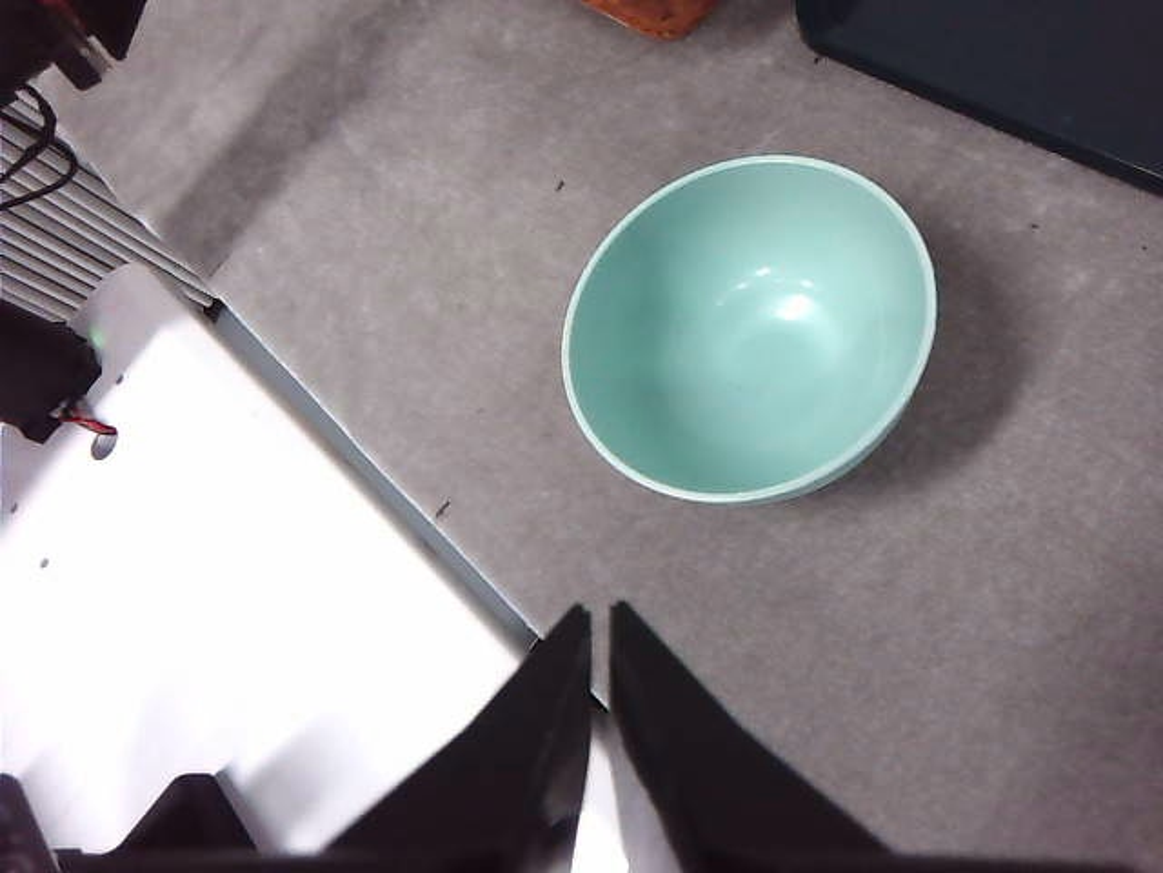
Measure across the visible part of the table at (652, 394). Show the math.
True span ≈ 25.5 cm
Opposite edges: (525, 609), (845, 70)
Span in the image = √((845 - 525)² + (609 - 70)²) = 627 px
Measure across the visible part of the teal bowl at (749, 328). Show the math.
True span ≈ 11.7 cm
Opposite edges: (564, 329), (934, 329)
Span in the image = 934 - 564 = 370 px
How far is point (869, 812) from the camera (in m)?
0.251
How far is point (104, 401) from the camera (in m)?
0.461
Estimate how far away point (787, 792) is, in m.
0.074
